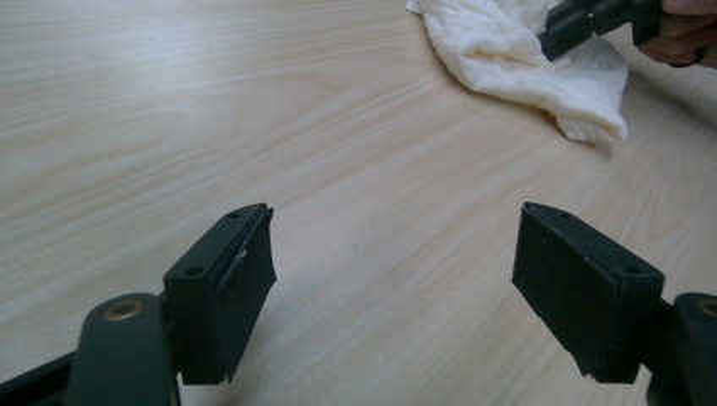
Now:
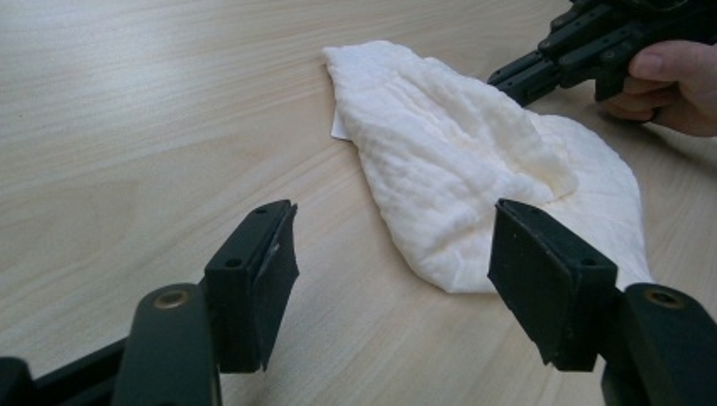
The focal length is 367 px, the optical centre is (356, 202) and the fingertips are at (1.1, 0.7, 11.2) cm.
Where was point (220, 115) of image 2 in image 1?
[297, 56]
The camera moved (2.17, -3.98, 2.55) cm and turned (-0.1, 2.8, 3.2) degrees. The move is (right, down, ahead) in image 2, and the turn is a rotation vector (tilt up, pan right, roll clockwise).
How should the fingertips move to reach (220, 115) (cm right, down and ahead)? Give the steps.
Match in image 1: (297, 56)
Lens distortion: small
With the camera's turn undone = (297, 56) rotated by (0.1, -2.8, -3.2) degrees = (270, 58)
Shift in y = 58 - 115 = -57 px
Pixels from centre = 58 - 202 = -144 px
Depth = (focal length · move down - pixels from centre · move ahead) / shift = (367 · (-3.98) - (-144) · 2.55) / (-57) = (-1460.66 - (-367.2)) / (-57) = -1093.46 / (-57) = 19.2 cm
Right of the camera = (x - centre x) · depth / focal length = (220 - 356) · 19.2 / 367 = -7.1 cm
Down from the camera = (y - centre y) · depth / focal length = (115 - 202) · 19.2 / 367 = -4.6 cm
Offset = (right, down, depth) - fingertips = (-7.1, -4.6, 19.2) - (1.1, 0.7, 11.2) = (-8.2, -5.3, 8.0) cm
Is that point where the fingertips would close? no
